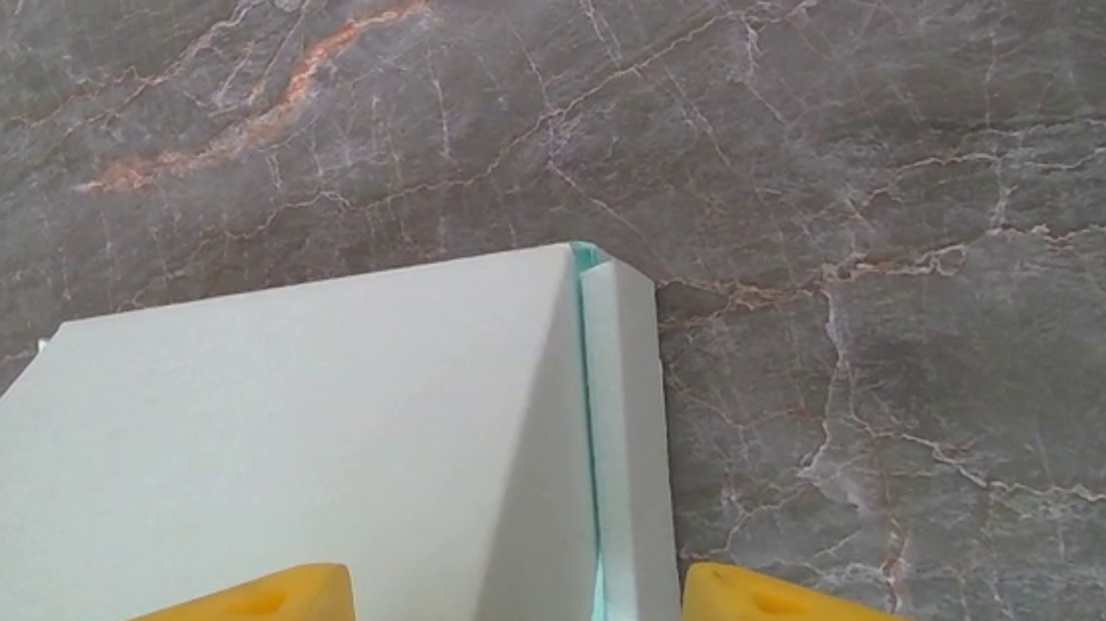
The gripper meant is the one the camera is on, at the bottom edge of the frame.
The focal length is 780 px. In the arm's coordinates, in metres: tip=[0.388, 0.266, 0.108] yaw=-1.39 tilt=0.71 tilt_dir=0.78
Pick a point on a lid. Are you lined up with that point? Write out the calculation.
Lid: pixel (308, 472)
Where the gripper would land, going straight down: (637, 536)
Error right in the picture ≈ -0.044 m
Error up in the picture ≈ 0.012 m
Picture right, in the arm's axes = (cos(yaw), sin(yaw)) = (cos(-1.39), sin(-1.39)) = (0.180, -0.984)
Picture up, in the arm's axes = (-sin(yaw), cos(yaw)) = (0.984, 0.180)
Move = error right × picture right + error up × picture up = -0.044 × (0.180, -0.984) + 0.012 × (0.984, 0.180) = (0.004, 0.045) m
Goal = tip + move = (0.388, 0.266) + (0.004, 0.045) = (0.392, 0.311) m
Distance to move = √(0.004² + 0.045²) = 0.045 m
Lined up (within 0.02 m)? 0.045 ≥ 0.02, so no
